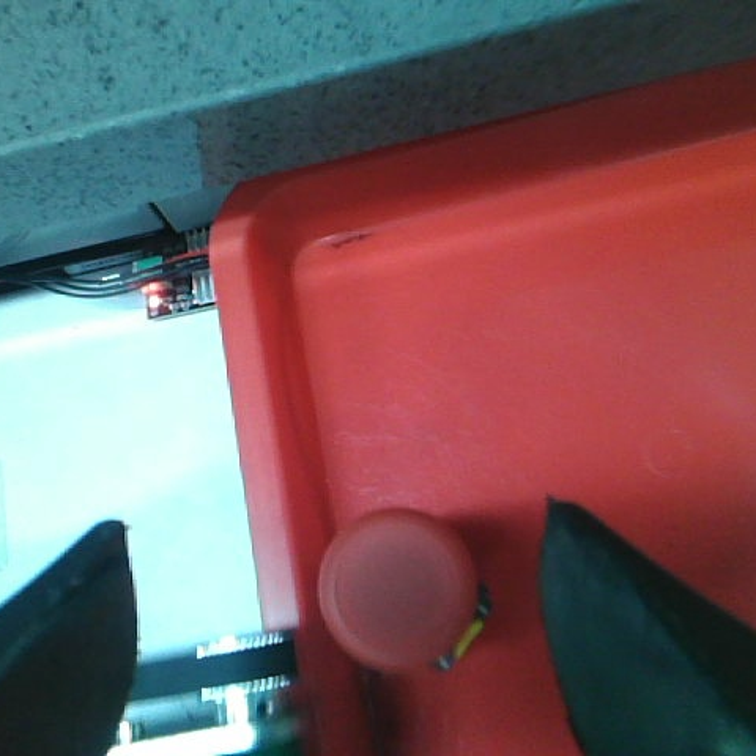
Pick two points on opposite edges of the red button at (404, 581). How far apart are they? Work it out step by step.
Physical size: about 3.6 cm
Edges: (404, 511), (404, 671)
Apparent size = 671 - 511 = 160 px
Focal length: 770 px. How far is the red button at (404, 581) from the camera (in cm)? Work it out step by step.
Depth = focal length * physical size / apparent size = 770 * 3.6 / 160 = 17.3 cm
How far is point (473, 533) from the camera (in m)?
0.26
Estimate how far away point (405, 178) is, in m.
0.27
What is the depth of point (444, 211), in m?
0.29
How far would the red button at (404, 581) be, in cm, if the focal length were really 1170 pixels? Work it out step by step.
Depth = focal length * physical size / apparent size = 1170 * 3.6 / 160 = 26.3 cm
